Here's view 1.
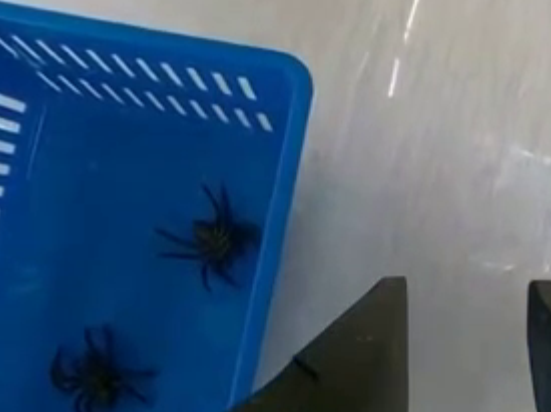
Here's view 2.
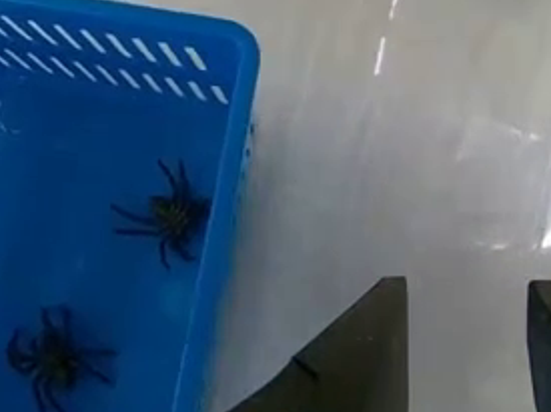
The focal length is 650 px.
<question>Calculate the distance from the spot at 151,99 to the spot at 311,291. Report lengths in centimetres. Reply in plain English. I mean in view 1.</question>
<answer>The real-world distance between the spot at 151,99 and the spot at 311,291 is approximately 7.9 cm.</answer>
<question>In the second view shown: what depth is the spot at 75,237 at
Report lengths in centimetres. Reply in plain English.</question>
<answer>The distance from the camera to the spot at 75,237 is 22.7 cm.</answer>
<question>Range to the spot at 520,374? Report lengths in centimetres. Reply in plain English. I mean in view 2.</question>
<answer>The spot at 520,374 sits 19.8 cm from the camera.</answer>
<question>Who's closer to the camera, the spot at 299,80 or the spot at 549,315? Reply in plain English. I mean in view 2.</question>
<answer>Looking at the spot at 299,80 and the spot at 549,315, what sits nearer the lens is the spot at 549,315.</answer>
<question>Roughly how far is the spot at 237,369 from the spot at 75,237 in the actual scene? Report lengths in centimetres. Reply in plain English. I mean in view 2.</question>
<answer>distance from the spot at 237,369 to the spot at 75,237 is roughly 6.8 cm</answer>
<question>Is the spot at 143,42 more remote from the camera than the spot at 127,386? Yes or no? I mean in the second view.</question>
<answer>no</answer>
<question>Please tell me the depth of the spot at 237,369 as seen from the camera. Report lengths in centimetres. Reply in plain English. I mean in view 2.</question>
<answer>The spot at 237,369 lies at roughly 21.7 cm from the camera.</answer>
